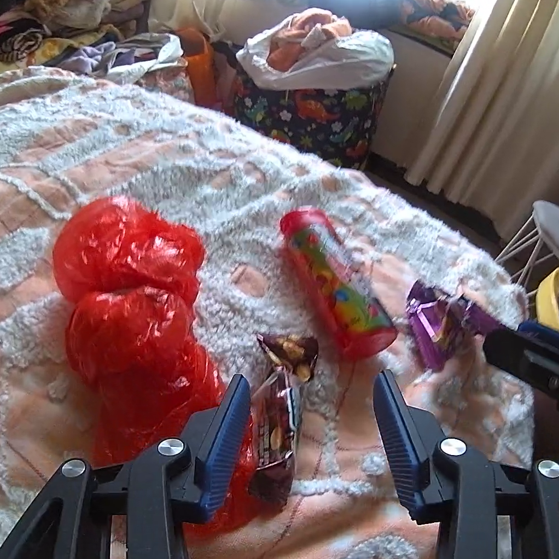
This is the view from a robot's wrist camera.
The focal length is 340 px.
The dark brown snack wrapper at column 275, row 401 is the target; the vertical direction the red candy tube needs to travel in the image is down.
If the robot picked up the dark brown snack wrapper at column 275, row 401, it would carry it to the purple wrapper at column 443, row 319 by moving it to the right in the frame.
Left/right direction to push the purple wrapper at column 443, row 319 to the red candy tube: left.
